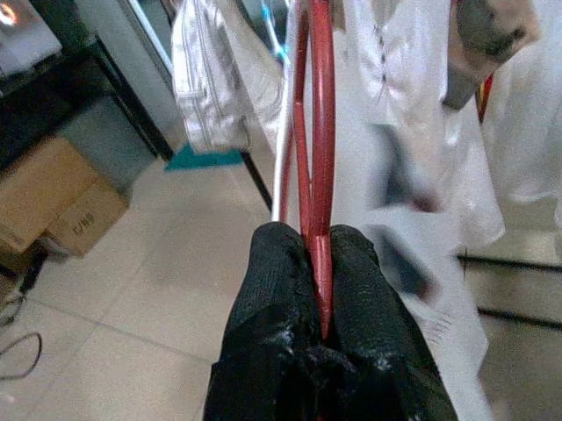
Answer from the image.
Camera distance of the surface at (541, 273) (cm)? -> 80.9 centimeters
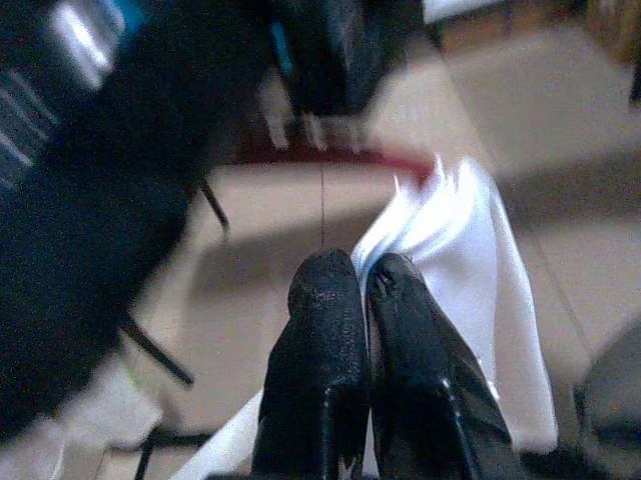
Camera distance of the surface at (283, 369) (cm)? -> 6.1 centimeters
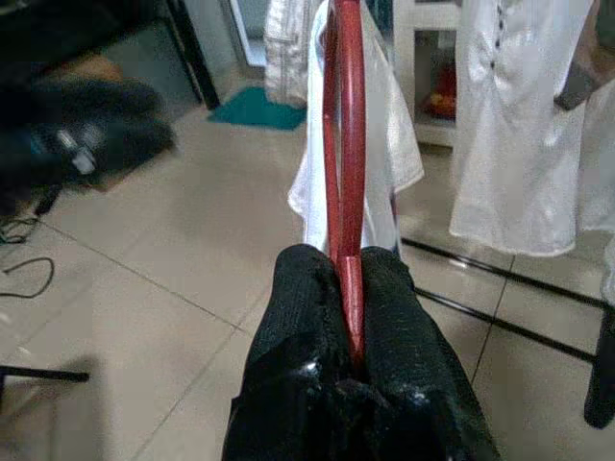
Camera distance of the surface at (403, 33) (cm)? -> 100.9 centimeters
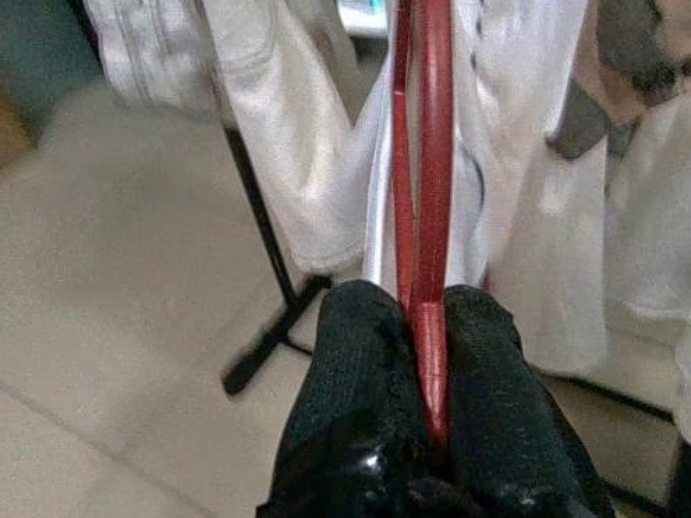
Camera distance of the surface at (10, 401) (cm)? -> 100.1 centimeters
